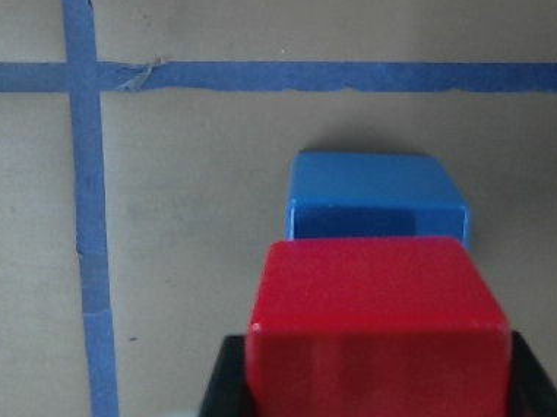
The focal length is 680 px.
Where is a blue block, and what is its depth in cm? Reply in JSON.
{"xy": [344, 193], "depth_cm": 18.7}
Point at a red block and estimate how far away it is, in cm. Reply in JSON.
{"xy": [380, 340], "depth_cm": 12.7}
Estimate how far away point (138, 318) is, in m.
0.24
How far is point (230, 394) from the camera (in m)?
0.13
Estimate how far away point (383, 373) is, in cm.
12.8
